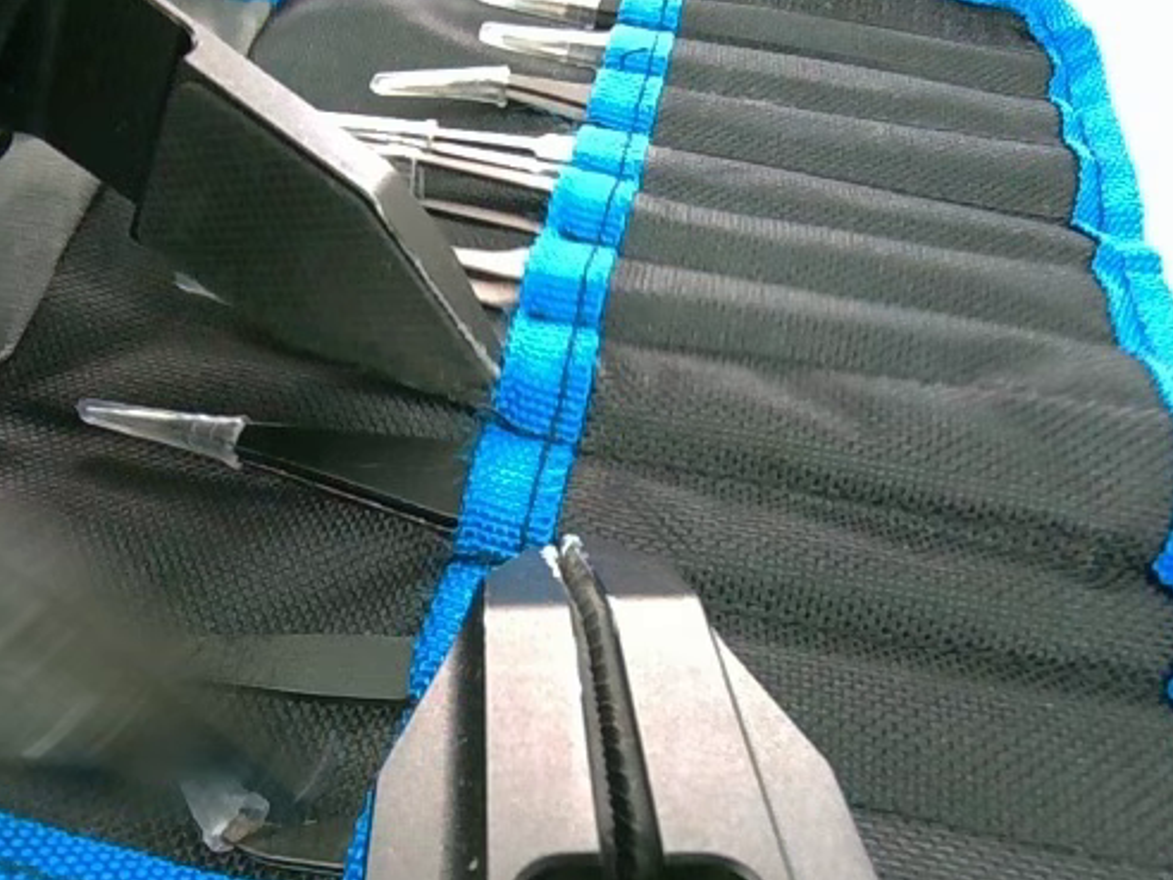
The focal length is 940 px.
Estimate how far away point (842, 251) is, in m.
0.16
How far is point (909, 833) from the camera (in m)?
0.10
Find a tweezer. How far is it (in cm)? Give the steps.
Position in the image: (501, 84)
Endpoints: (384, 73), (587, 98)
Span in the image = sqrt((587 - 384)**2 + (98 - 73)**2) = 205 px
Real span ~ 4.1 cm
Distance from the camera = focal length * real span / span in the image = 940 * 4.1 / 205 = 18.8 cm
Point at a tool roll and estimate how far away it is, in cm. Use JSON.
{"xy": [849, 358], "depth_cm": 13.8}
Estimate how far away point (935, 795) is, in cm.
9.9
